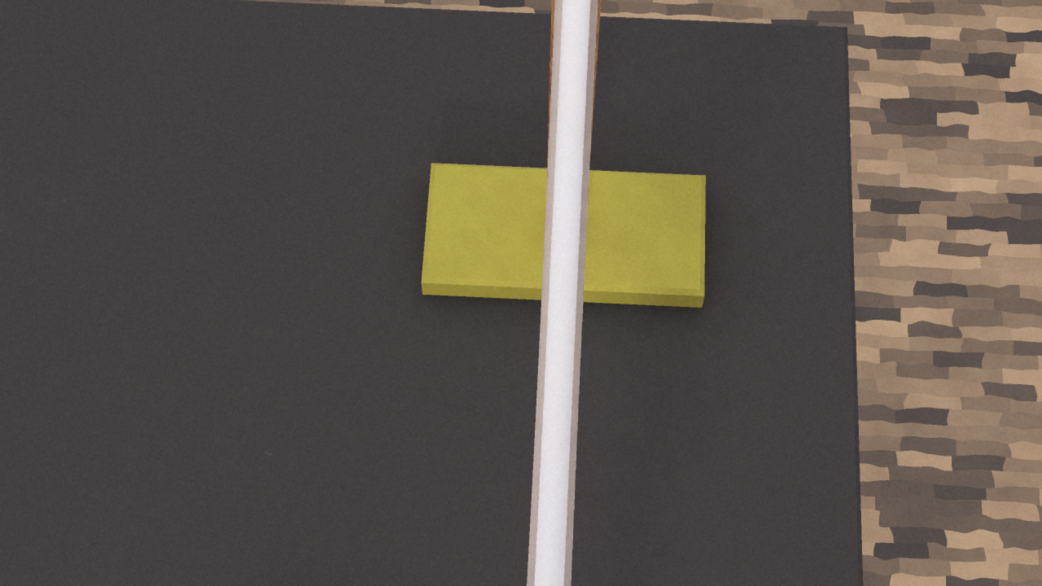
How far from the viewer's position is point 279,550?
2.297 ft

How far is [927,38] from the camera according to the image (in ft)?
5.591

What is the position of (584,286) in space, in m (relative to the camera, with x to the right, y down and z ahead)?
(0.026, -0.002, 0.732)

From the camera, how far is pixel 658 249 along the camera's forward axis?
2.423 feet

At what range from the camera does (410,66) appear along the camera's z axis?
793 millimetres

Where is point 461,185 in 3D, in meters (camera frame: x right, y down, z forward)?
(-0.024, -0.044, 0.751)

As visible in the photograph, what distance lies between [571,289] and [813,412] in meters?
0.329

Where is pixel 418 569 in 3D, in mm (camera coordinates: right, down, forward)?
(-39, 106, 697)

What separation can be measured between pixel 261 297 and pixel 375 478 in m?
0.093

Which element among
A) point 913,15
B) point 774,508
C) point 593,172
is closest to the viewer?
point 774,508

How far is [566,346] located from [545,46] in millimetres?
403

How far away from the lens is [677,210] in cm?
74.6

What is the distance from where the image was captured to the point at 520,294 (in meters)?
0.739

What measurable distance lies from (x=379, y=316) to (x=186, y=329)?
7.9 cm

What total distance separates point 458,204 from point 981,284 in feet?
3.121

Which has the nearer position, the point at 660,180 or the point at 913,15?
the point at 660,180

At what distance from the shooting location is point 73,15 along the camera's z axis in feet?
2.641

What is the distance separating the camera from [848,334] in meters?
0.739

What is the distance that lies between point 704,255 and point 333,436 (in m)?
0.167

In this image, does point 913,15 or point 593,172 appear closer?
point 593,172

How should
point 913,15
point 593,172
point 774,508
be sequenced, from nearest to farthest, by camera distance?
point 774,508, point 593,172, point 913,15

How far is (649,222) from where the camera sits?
74.4 centimetres
